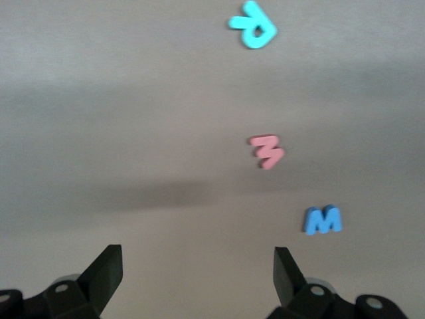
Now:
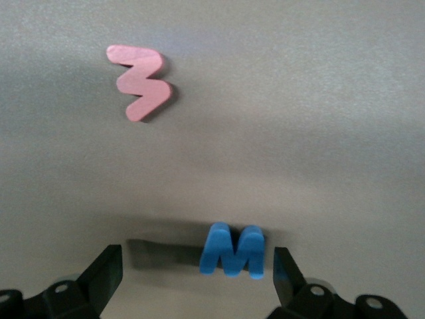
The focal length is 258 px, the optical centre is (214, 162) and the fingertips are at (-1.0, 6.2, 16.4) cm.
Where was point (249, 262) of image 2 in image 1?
[333, 224]
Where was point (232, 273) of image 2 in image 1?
[324, 231]
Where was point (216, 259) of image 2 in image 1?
[315, 226]
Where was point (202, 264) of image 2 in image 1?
[308, 230]
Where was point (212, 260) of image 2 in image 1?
[313, 227]
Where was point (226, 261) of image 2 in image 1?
[320, 226]
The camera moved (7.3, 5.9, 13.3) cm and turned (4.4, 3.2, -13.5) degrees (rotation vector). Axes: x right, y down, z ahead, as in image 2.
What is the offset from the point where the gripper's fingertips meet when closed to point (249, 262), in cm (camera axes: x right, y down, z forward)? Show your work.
Match in image 1: (333, 224)
Lens distortion: small
With the camera's turn undone = (333, 224) rotated by (-4.4, -3.2, 13.5) degrees = (299, 268)
Disparity in x = 299 - 249 = 50 px
Pixels from centre = 299 - 214 = 85 px
Depth = (focal length * move right - pixels from centre * move ahead) / disparity = (258 * 7.3 - 85 * 13.3) / 50 = (1883.4 - 1130.5) / 50 = 752.9 / 50 = 15.1 cm
Right of the camera = (x - centre x) * depth / focal length = (249 - 214) * 15.1 / 258 = 2.0 cm
Down from the camera = (y - centre y) * depth / focal length = (262 - 162) * 15.1 / 258 = 5.9 cm
Offset = (right, down, depth) - fingertips = (2.0, 5.9, 15.1) - (-1.0, 6.2, 16.4) = (3.0, -0.3, -1.3) cm
Between the fingers? maybe
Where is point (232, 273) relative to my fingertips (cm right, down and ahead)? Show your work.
Match in image 1: (324, 231)
Lens distortion: small
With the camera's turn undone = (324, 231) rotated by (-4.4, -3.2, 13.5) degrees = (289, 273)
Disparity in x = 289 - 232 = 57 px
Pixels from centre = 289 - 214 = 75 px
Depth = (focal length * move right - pixels from centre * move ahead) / disparity = (258 * 7.3 - 75 * 13.3) / 57 = (1883.4 - 997.5) / 57 = 885.9 / 57 = 15.5 cm
Right of the camera = (x - centre x) * depth / focal length = (232 - 214) * 15.5 / 258 = 1.1 cm
Down from the camera = (y - centre y) * depth / focal length = (273 - 162) * 15.5 / 258 = 6.7 cm
Offset = (right, down, depth) - fingertips = (1.1, 6.7, 15.5) - (-1.0, 6.2, 16.4) = (2.1, 0.5, -0.9) cm
Between the fingers? maybe
